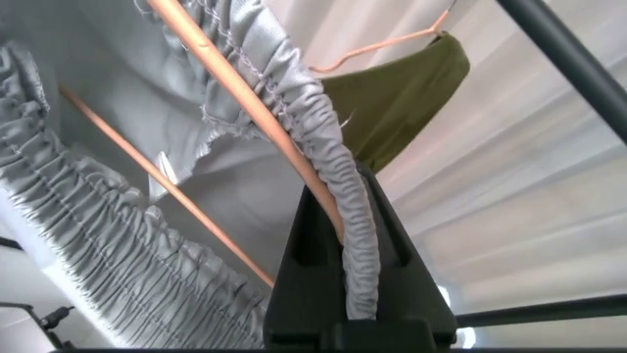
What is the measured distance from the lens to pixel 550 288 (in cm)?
107.8

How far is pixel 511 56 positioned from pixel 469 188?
17.78 inches

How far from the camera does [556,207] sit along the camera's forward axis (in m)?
0.952

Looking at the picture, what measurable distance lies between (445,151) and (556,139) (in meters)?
0.332

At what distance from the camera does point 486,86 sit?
3.121 ft

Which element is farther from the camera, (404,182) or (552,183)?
(404,182)

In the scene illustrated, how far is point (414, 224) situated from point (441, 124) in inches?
17.98

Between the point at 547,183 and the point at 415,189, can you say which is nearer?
the point at 547,183

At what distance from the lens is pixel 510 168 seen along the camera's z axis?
991 millimetres

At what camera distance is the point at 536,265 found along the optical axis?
3.531 feet

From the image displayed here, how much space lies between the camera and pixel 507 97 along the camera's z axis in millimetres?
918

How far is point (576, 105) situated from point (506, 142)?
0.642ft

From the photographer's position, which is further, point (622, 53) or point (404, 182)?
point (404, 182)

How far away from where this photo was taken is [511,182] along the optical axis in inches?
39.58

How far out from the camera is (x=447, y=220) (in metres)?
1.225

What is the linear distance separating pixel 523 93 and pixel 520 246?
1.743 feet

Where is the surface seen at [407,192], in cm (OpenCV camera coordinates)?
(40.2, 7.0, 131.8)

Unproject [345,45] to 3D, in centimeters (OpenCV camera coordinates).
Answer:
(13.5, -50.7, 122.7)

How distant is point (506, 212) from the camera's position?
1.057m

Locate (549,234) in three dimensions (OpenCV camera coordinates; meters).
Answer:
(0.769, 0.190, 1.003)

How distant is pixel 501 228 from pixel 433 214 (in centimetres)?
24.2
